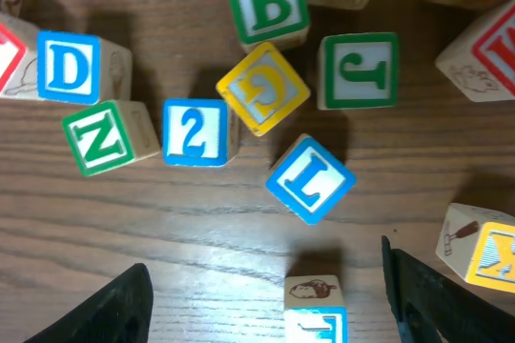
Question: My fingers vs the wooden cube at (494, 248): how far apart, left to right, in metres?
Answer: About 0.104 metres to the right, I think.

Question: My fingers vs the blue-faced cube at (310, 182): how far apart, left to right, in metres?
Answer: About 0.023 metres to the right, I think.

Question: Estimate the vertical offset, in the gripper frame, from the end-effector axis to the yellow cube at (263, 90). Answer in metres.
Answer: Move the gripper 0.047 metres up.

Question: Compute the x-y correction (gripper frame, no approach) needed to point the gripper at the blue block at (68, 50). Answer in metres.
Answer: Go 0.086 metres to the left and 0.063 metres up.

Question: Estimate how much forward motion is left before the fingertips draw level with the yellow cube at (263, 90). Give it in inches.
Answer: 2.5 inches more.

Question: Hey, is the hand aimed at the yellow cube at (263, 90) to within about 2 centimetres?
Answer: no

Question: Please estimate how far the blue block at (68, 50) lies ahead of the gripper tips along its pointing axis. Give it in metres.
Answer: The blue block at (68, 50) is 0.075 metres ahead.

